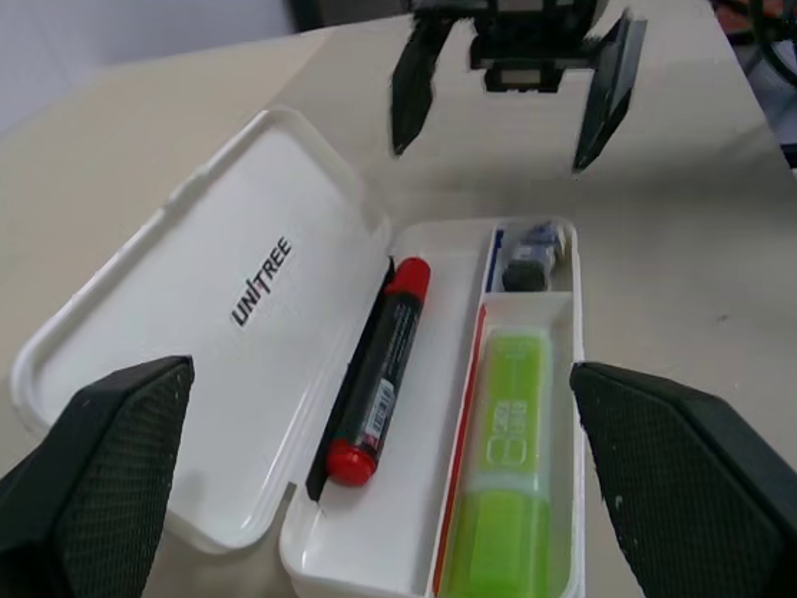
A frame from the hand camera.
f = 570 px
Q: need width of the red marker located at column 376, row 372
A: ~0.015m
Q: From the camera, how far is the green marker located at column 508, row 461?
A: ~0.171m
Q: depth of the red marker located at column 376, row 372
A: ~0.210m
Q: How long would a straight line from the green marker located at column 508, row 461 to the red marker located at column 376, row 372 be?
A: ~0.060m
